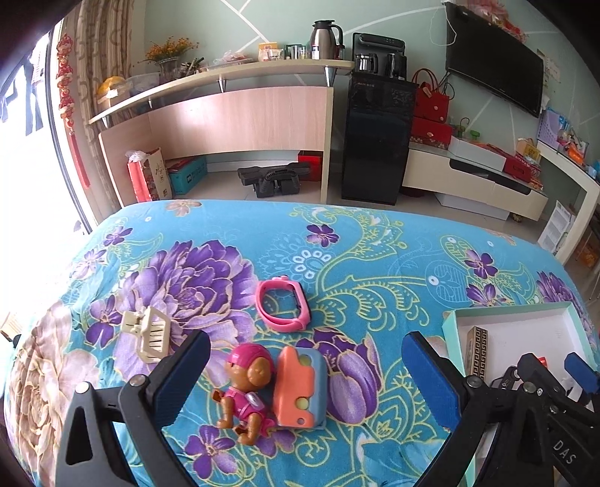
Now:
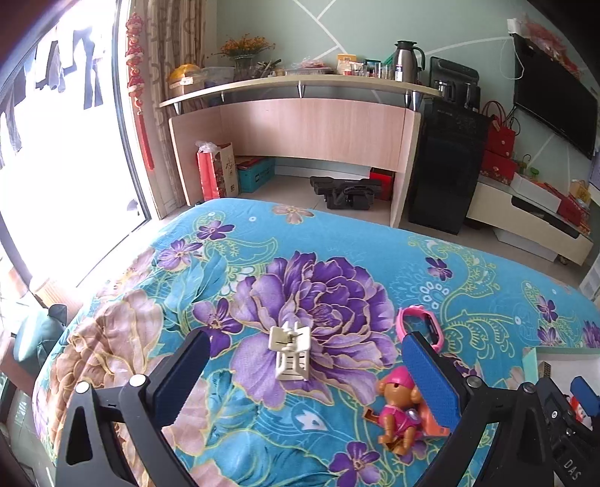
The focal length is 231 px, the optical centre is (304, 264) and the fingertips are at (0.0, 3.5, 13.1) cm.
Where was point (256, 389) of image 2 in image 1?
[129, 372]
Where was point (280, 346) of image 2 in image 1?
[129, 328]
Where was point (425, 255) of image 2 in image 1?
[306, 223]
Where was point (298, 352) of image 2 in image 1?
[146, 333]
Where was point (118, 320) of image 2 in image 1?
[45, 328]
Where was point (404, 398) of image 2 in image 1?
[242, 379]
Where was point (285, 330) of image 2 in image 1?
[134, 313]
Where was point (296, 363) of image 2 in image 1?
[144, 343]
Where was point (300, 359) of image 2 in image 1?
[155, 341]
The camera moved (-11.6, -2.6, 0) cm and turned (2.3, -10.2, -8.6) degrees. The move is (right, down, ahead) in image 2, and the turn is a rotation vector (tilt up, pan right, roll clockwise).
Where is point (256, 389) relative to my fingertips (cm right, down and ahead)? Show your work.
Same point in image 1: (129, 372)
Lens distortion: too large to triangulate
Depth: about 19.0 cm
Right of the camera: about -4.5 cm
Down from the camera: about 11.7 cm
Offset = (right, down, depth) - fingertips = (-4.5, 11.7, 19.0) - (0.0, 3.5, 13.1) = (-4.5, 8.2, 5.9) cm
If I closed now, would that point be between the fingertips? no
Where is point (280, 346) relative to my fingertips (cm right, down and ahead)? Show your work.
Same point in image 1: (129, 328)
Lens distortion: too large to triangulate
Depth: about 18.3 cm
Right of the camera: about -2.0 cm
Down from the camera: about 6.8 cm
Offset = (right, down, depth) - fingertips = (-2.0, 6.8, 18.3) - (0.0, 3.5, 13.1) = (-2.0, 3.3, 5.2) cm
If I closed now, would that point be between the fingertips? no
